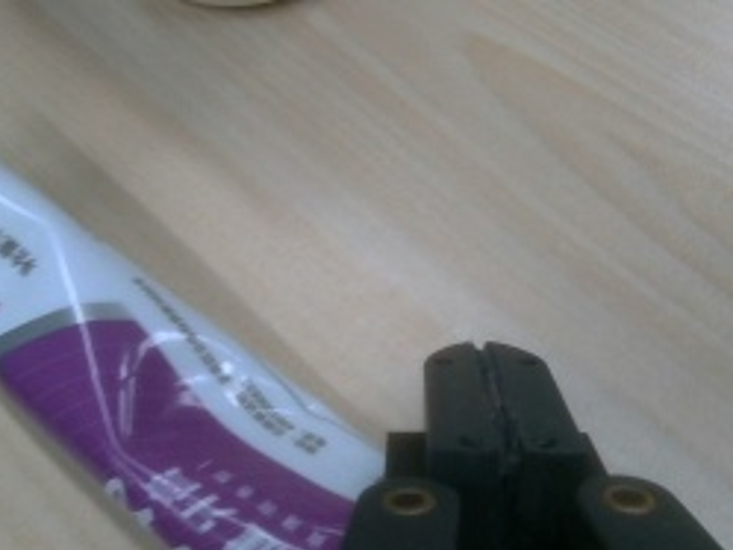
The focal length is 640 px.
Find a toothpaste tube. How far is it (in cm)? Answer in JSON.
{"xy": [236, 466], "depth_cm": 9.4}
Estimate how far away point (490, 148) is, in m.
0.153
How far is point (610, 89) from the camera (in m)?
0.158
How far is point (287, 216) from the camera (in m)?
0.148
